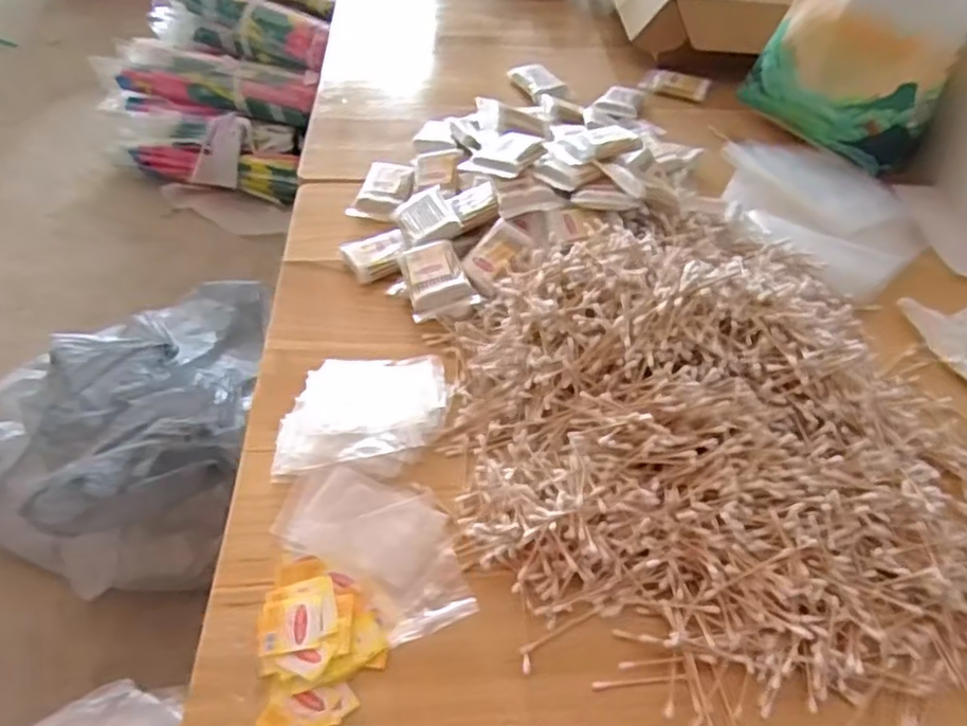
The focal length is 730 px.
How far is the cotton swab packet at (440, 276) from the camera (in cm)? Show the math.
Edges: (433, 241), (452, 317)
Physical span ≈ 7.7 cm
Apparent span = √((452 − 433)² + (317 − 241)²) = 78 px
Depth = focal length × physical span ÷ apparent span = 730 × 7.7 ÷ 78 = 72.1 cm
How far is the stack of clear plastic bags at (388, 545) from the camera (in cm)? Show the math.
Edges: (307, 475), (464, 618)
Physical span ≈ 16.1 cm
Apparent span = √((464 − 307)² + (618 − 475)²) = 212 px
Depth = focal length × physical span ÷ apparent span = 730 × 16.1 ÷ 212 = 55.4 cm
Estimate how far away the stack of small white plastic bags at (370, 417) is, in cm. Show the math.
Edges: (281, 419), (445, 419)
Physical span ≈ 14.1 cm
Apparent span = 445 − 281 = 164 px
Depth = focal length × physical span ÷ apparent span = 730 × 14.1 ÷ 164 = 62.8 cm
